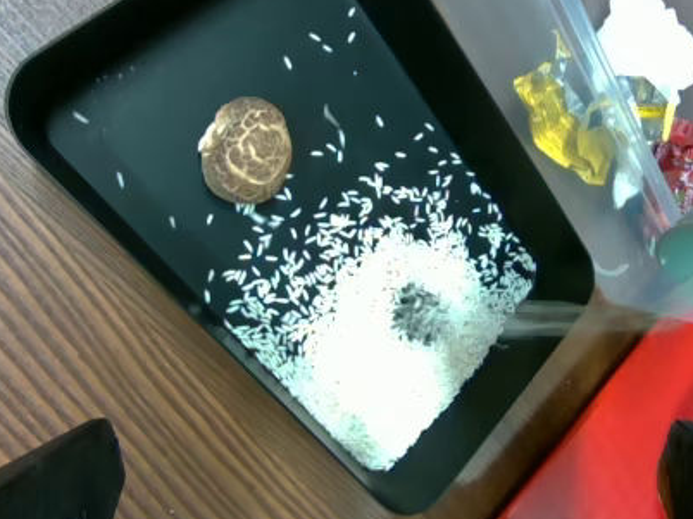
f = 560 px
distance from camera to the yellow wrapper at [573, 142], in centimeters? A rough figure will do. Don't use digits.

Thirty-one centimetres

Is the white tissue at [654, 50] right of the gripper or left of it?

Right

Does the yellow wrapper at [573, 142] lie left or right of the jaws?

Right

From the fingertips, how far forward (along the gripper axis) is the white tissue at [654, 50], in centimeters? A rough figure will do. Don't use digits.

Thirty-one centimetres

